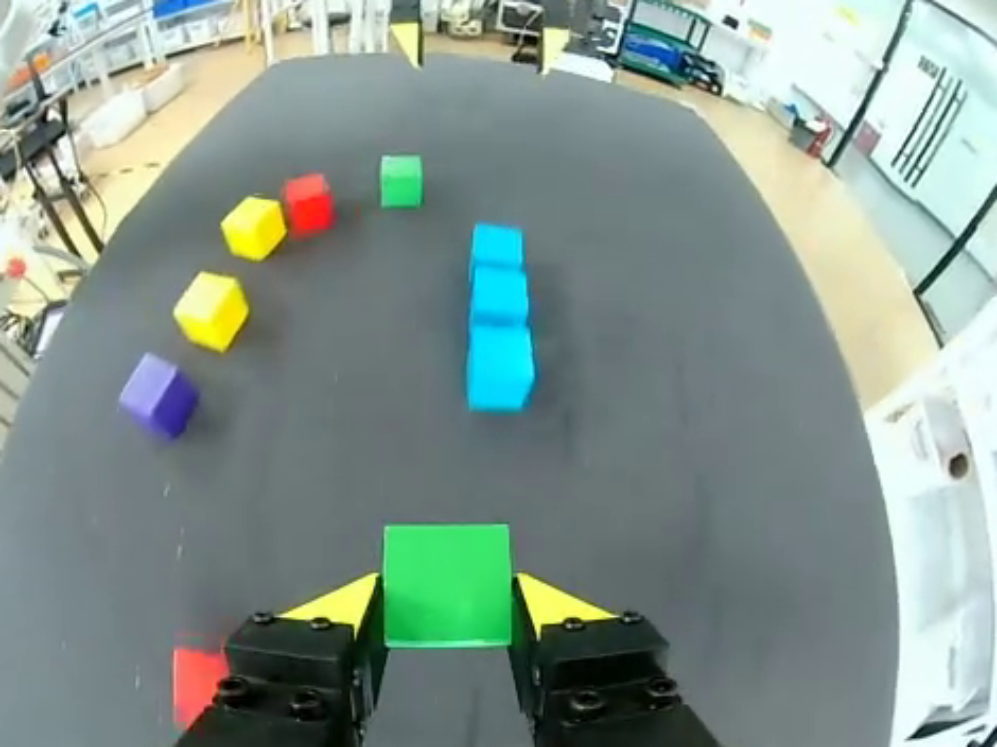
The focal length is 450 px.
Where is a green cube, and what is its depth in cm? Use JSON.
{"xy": [446, 571], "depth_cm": 10.0}
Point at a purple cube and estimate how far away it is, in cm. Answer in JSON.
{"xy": [160, 395], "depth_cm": 19.3}
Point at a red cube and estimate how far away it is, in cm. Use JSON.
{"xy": [306, 194], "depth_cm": 27.5}
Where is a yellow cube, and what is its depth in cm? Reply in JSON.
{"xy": [211, 310], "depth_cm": 22.1}
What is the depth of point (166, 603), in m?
0.174
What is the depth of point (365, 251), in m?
0.290
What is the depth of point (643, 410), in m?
0.251
